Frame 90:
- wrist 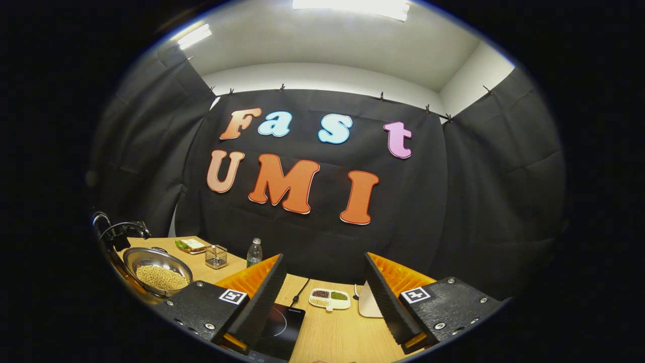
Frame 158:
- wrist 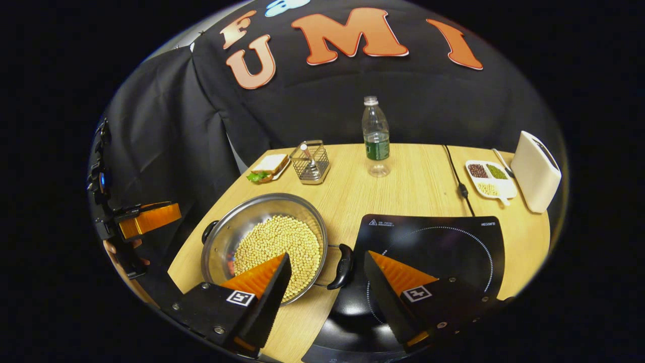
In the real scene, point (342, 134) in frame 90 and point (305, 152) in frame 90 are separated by 24.4 cm, point to point.
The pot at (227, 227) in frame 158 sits 32.0 cm from the camera.
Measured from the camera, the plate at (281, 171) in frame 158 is 55.0 cm away.
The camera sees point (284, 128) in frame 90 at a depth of 91.5 cm.
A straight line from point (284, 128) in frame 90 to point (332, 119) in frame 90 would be 29.8 cm long.
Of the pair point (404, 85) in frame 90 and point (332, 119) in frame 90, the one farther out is point (404, 85) in frame 90.
